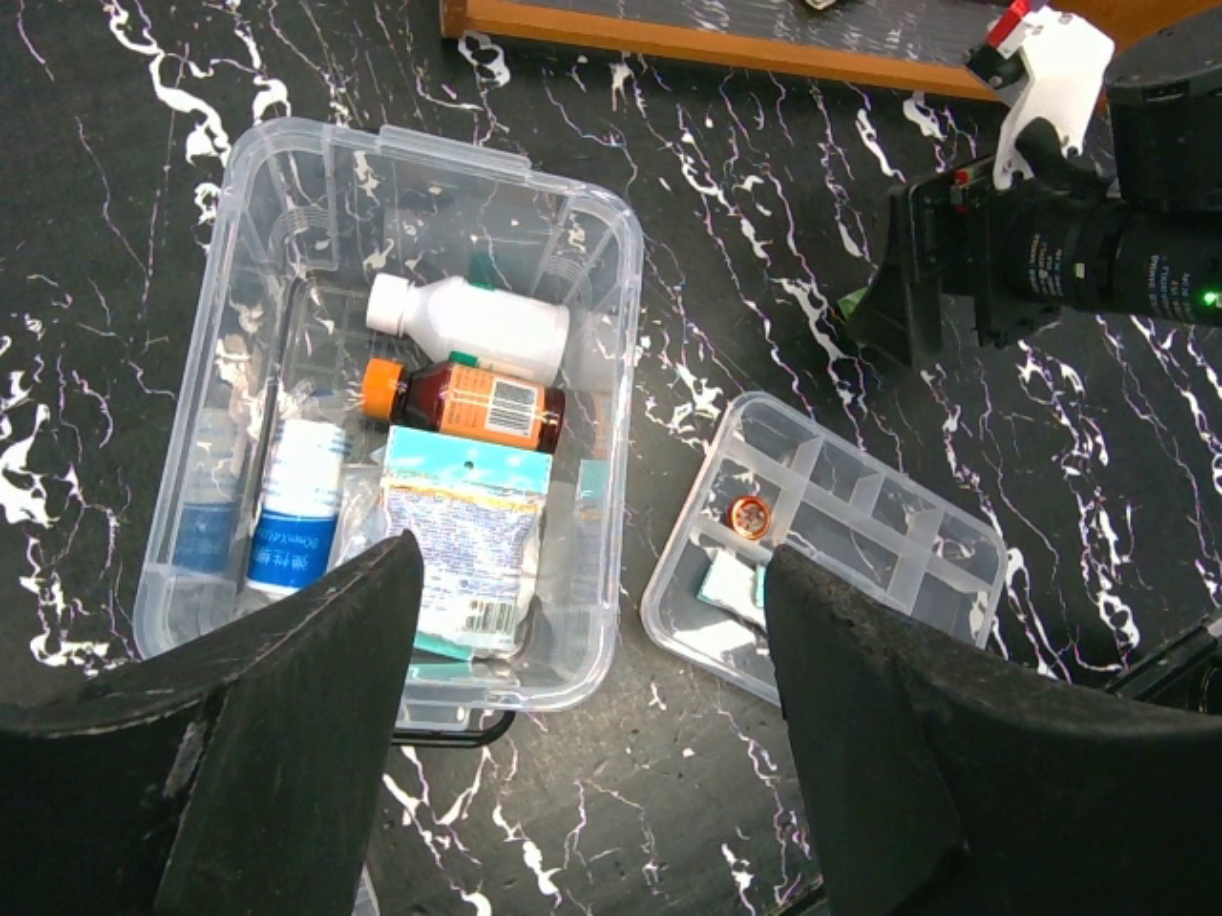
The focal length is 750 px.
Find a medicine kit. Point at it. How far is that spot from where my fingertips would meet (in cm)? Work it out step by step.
Where the fingertips would meet: at (588, 558), depth ≈ 14.9 cm
Medicine kit: at (430, 157), depth ≈ 30.5 cm
Ahead = object depth - fingertip depth = 30.5 - 14.9 = 15.6 cm
Right of the fingertips ≈ -6.6 cm
Down from the fingertips ≈ -14.4 cm
Distance = √(ahead² + right² + down²) = √(15.6² + (-6.6)² + (-14.4)²) = 22.2 cm
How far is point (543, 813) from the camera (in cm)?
38.0
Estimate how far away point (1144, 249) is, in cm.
30.8
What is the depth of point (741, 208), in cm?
48.2
